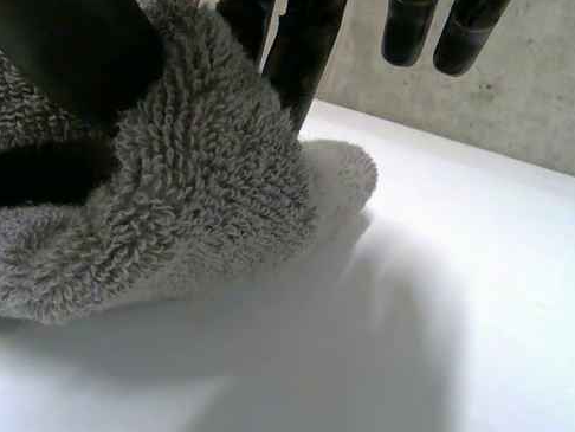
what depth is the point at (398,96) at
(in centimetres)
It's about 65.9 cm away.
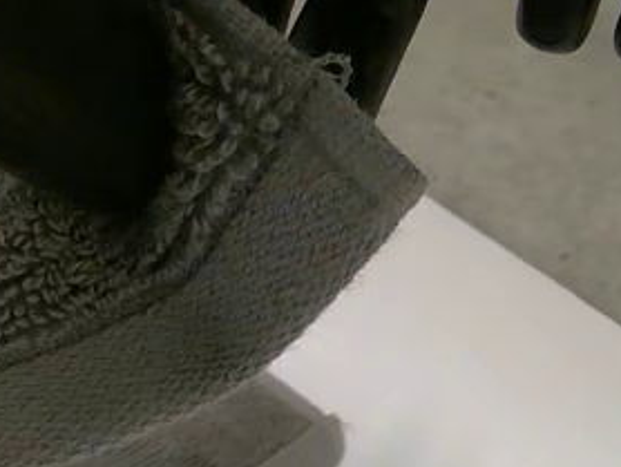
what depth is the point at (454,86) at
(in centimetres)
It's about 63.2 cm away.
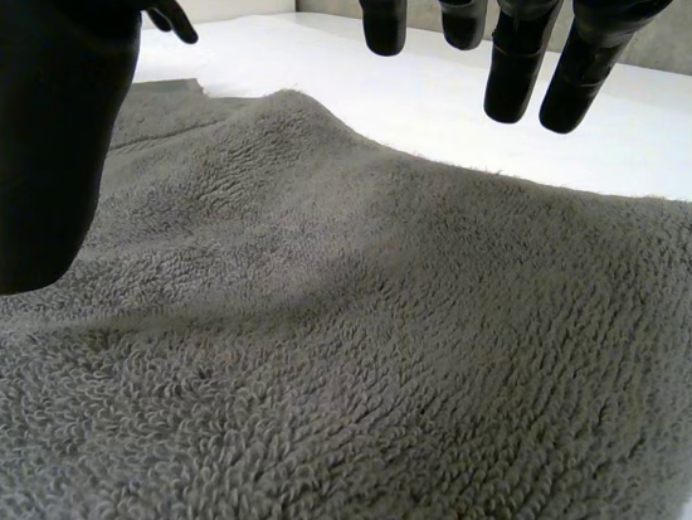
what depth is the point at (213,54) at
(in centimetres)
It's about 56.2 cm away.
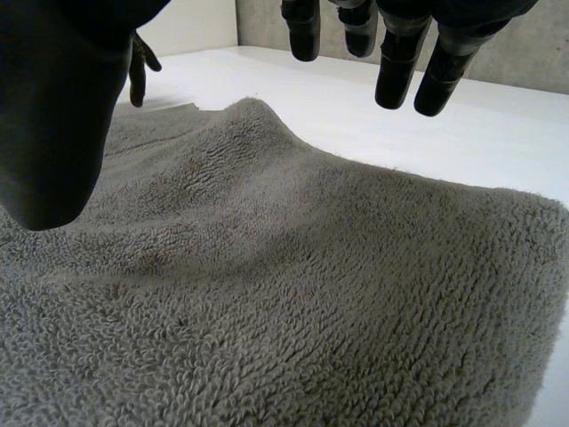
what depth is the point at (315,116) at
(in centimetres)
It's about 38.9 cm away.
